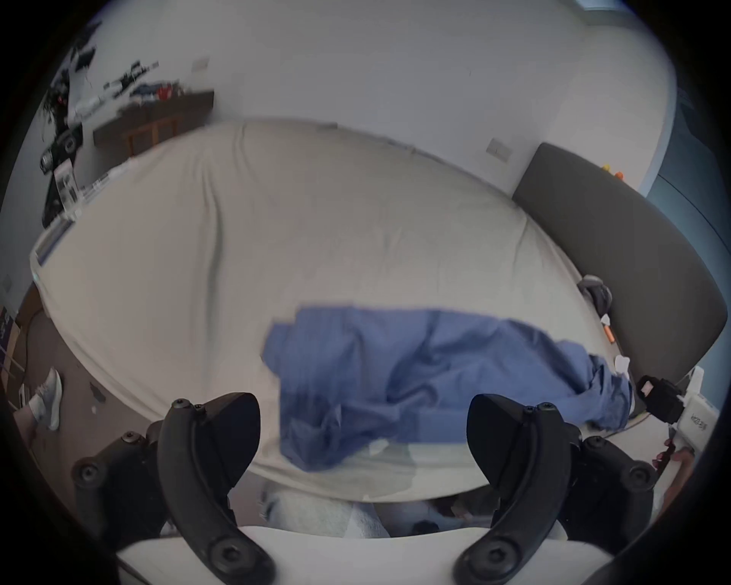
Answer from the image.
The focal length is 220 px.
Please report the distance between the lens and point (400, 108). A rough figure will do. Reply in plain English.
Point (400, 108) sits about 0.97 m away.
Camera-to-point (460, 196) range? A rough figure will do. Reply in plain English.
Its depth is about 0.69 m.
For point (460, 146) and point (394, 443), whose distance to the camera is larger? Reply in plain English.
Probably point (460, 146).
